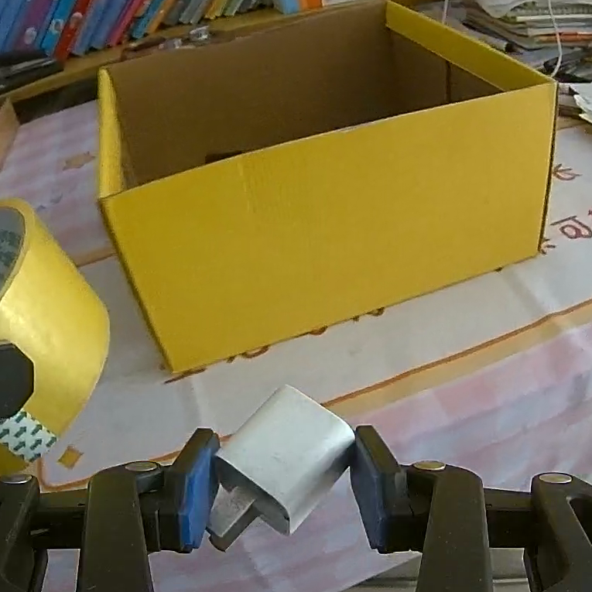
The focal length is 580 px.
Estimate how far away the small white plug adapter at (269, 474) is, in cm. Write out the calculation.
True span ≈ 4.0 cm
Endpoints: (209, 539), (330, 410)
Apparent span = √((330 - 209)² + (539 - 410)²) = 177 px
Distance = focal length × true span / apparent span = 580 × 4.0 / 177 = 13.1 cm
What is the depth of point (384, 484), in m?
0.10
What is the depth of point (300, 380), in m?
0.30
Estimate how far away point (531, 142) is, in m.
0.28
